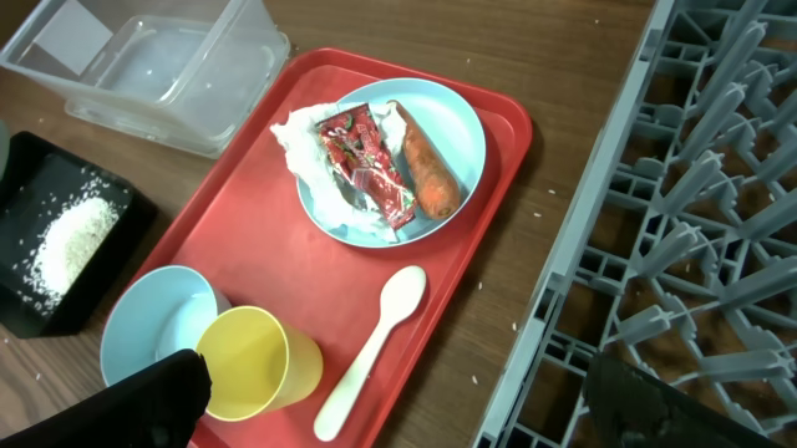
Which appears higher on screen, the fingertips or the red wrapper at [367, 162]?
the red wrapper at [367, 162]
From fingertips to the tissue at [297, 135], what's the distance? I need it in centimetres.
roughly 32.7 cm
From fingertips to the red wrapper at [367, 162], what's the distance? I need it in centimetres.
roughly 29.6 cm
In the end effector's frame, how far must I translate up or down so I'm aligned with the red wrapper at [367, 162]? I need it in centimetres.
down: 3.4 cm
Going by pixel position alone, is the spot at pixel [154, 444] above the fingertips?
no
